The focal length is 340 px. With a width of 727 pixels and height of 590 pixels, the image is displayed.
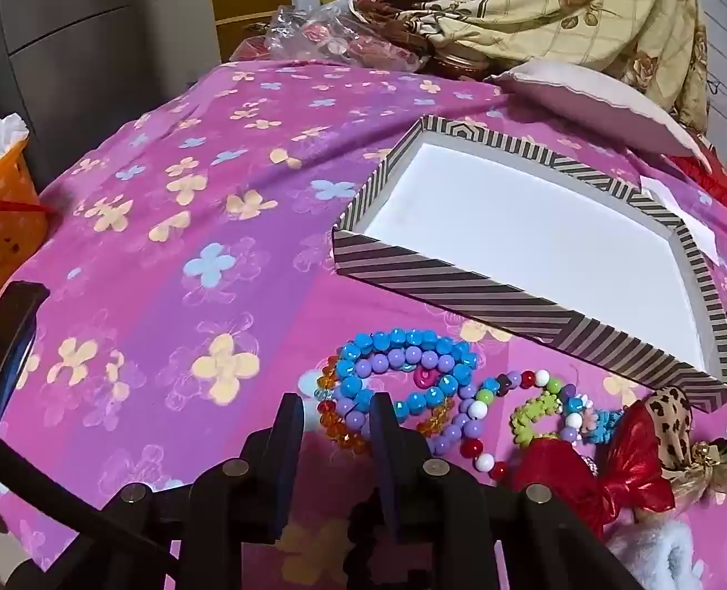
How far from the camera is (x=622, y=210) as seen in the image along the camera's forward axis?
29.5 centimetres

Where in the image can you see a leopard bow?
(680, 431)

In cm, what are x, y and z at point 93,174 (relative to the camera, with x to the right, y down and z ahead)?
(-37.9, -18.3, 35.1)

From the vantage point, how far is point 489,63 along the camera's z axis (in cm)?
67.9

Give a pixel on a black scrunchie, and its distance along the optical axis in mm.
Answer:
(370, 559), 116 mm

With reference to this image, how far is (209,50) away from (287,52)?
2.644 ft

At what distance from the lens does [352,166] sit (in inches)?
12.52

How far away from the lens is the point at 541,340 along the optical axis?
0.619 ft

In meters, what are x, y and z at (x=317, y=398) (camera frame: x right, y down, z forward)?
(-0.023, 0.053, 0.167)

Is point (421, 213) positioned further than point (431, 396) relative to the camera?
Yes

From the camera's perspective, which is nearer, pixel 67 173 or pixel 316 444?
pixel 316 444

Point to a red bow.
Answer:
[620,475]

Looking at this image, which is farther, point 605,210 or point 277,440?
point 605,210

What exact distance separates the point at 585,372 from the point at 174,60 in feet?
5.80

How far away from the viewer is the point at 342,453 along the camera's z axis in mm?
150

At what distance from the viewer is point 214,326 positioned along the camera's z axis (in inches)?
7.65

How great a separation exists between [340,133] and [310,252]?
16.9 cm

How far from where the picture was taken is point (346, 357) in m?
0.17

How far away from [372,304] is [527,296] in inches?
3.63

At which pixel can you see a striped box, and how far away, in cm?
(448, 275), 18.3 cm

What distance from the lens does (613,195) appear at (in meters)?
0.29
